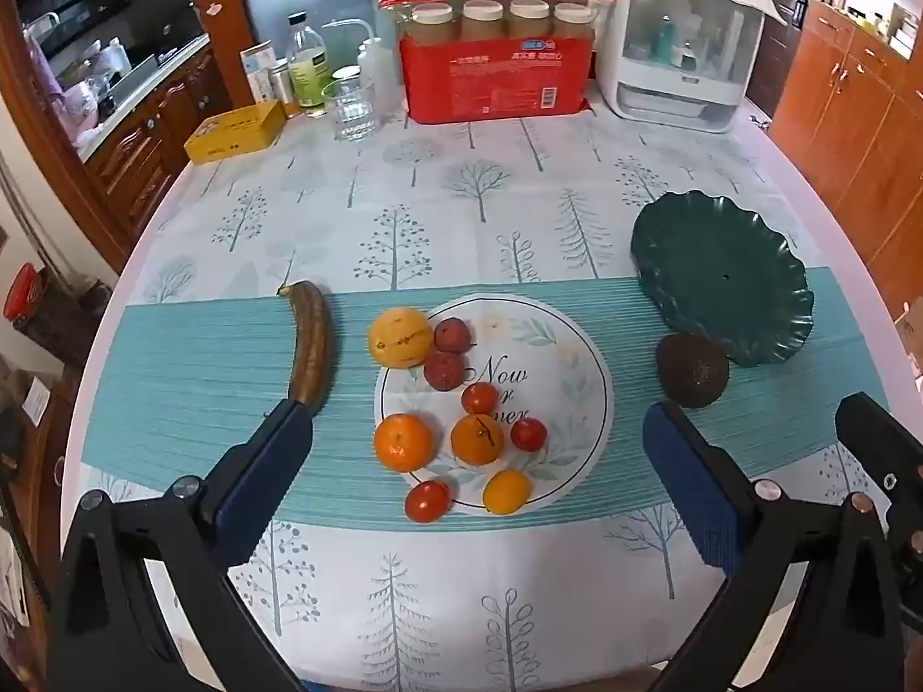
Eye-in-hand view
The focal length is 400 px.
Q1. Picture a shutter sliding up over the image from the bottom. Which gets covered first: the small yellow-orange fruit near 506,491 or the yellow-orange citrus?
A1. the small yellow-orange fruit

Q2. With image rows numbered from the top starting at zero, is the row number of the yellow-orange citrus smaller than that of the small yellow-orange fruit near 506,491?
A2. yes

